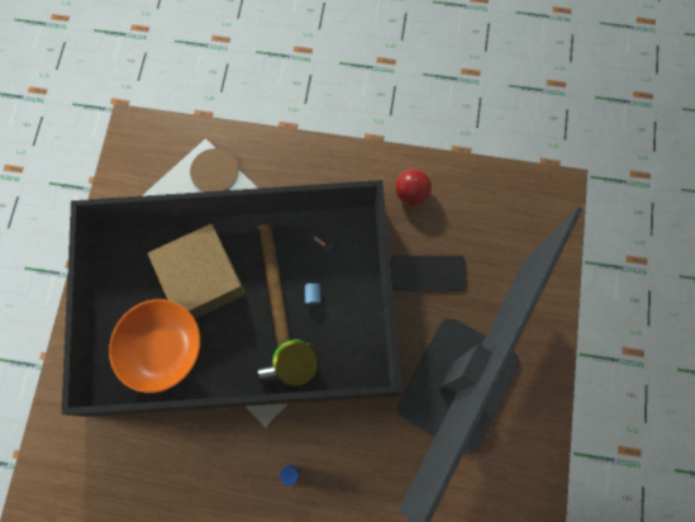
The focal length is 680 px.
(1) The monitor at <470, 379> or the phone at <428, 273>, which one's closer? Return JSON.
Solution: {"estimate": "monitor"}
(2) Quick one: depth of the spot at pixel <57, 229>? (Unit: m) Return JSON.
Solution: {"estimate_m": 2.23}
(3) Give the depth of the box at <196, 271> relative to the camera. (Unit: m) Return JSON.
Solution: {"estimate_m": 1.30}
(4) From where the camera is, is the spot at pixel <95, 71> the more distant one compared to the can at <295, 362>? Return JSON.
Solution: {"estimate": true}
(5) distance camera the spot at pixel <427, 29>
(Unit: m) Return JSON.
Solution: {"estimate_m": 2.44}
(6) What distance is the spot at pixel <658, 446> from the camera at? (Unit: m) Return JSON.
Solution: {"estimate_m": 2.07}
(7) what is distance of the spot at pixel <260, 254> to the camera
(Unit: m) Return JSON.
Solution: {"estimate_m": 1.38}
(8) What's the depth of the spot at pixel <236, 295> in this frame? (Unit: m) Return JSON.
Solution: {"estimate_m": 1.34}
